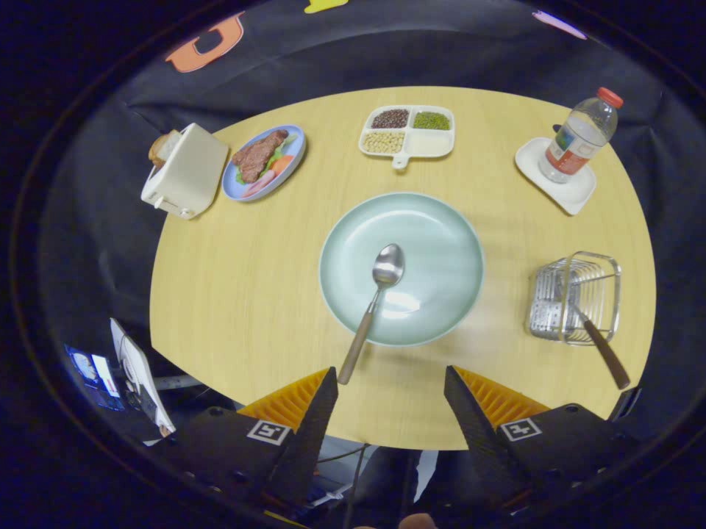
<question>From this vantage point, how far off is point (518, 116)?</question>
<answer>roughly 11.7 in</answer>
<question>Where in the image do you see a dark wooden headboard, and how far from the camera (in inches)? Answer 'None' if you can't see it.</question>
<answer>None</answer>
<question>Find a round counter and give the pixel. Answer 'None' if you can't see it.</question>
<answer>(228, 294)</answer>
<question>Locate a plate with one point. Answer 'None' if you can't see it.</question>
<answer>(434, 220)</answer>
